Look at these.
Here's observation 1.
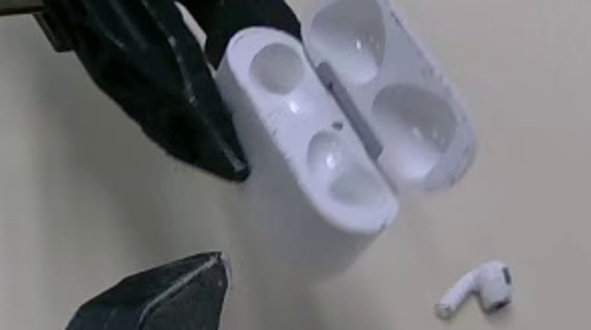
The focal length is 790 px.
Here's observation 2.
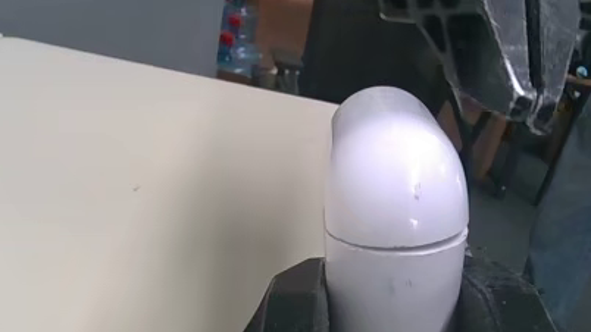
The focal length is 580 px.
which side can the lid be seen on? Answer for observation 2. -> right
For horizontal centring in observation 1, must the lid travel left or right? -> left
